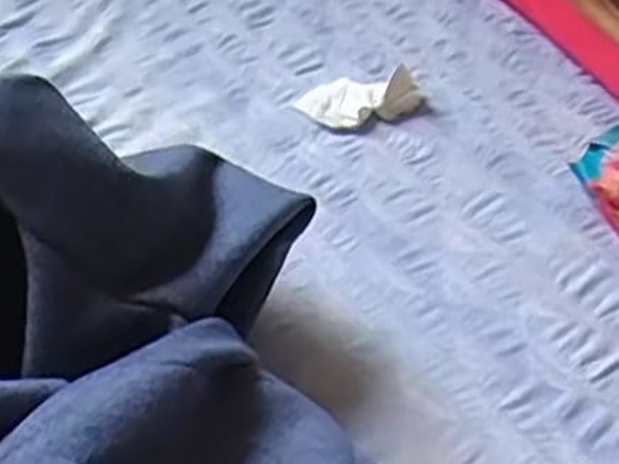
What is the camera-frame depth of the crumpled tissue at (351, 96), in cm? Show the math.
Opposite edges: (298, 111), (417, 82)
Actual size across the view ≈ 10.8 cm
Apparent size = √((417 − 298)² + (111 − 82)²) = 122 px
Focal length ≈ 920 px
Distance = focal length × actual size / apparent size = 920 × 10.8 / 122 = 81.4 cm
